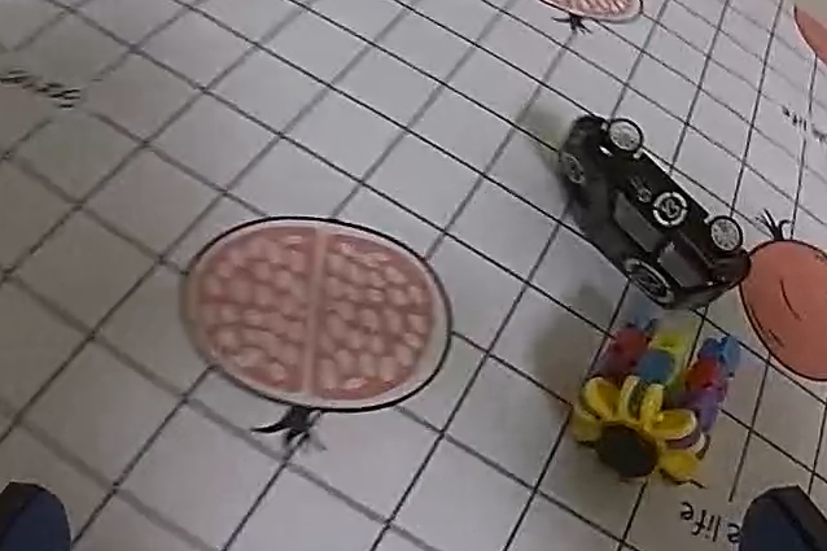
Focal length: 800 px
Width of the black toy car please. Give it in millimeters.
32

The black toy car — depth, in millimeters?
232

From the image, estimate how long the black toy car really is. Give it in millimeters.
69

